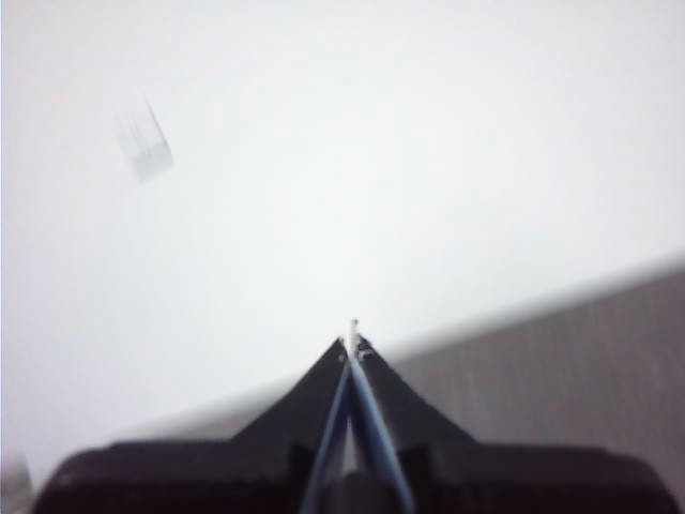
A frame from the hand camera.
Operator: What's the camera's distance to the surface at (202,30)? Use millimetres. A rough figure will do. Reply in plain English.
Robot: From the lens, the surface at (202,30) is about 827mm away.
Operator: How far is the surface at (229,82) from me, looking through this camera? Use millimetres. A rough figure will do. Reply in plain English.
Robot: Along the camera's viewing axis, the surface at (229,82) is 837mm out.
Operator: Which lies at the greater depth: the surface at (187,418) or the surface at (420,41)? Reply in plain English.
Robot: Seen from the camera, of the surface at (187,418) and the surface at (420,41) the further one is the surface at (187,418).
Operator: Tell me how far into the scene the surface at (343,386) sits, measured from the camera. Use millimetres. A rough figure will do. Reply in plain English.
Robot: The range from the camera to the surface at (343,386) is 106mm.
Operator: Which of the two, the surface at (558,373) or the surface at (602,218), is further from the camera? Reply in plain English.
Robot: Of the surface at (558,373) and the surface at (602,218), the camera is farther from the surface at (602,218).
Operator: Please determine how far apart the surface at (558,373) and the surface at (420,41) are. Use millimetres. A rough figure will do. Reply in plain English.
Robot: Taking depth into account, the surface at (558,373) and the surface at (420,41) are 526mm apart.
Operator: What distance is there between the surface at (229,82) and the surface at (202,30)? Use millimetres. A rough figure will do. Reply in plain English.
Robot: The estimated distance from the surface at (202,30) to the surface at (229,82) is 96mm.
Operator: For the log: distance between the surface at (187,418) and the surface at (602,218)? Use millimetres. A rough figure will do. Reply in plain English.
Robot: The vector from the surface at (187,418) to the surface at (602,218) has a length of 835mm.
